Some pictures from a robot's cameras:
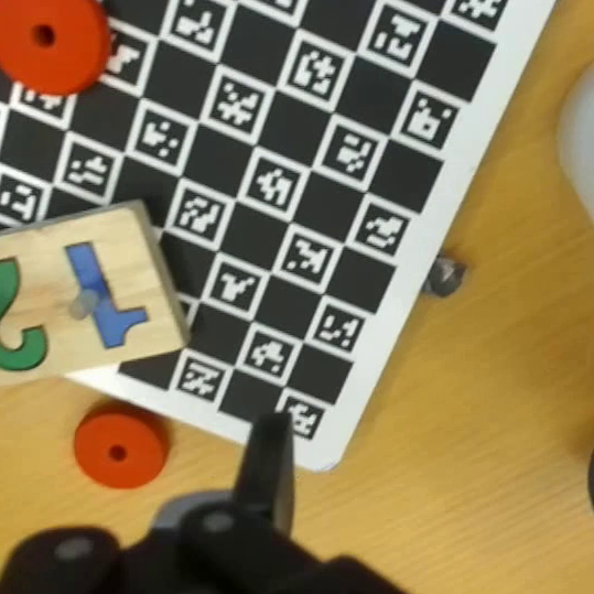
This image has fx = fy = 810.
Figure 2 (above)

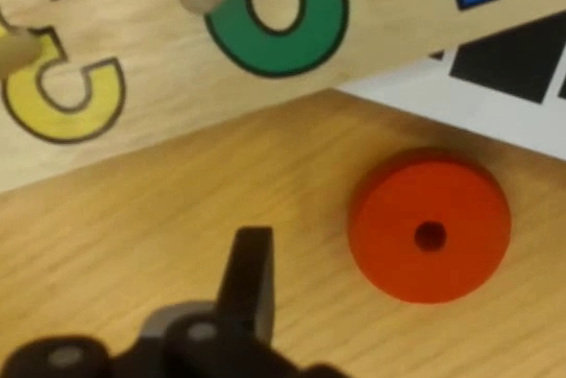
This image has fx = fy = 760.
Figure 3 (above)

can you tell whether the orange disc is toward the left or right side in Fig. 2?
left
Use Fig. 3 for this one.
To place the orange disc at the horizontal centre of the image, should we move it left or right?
left
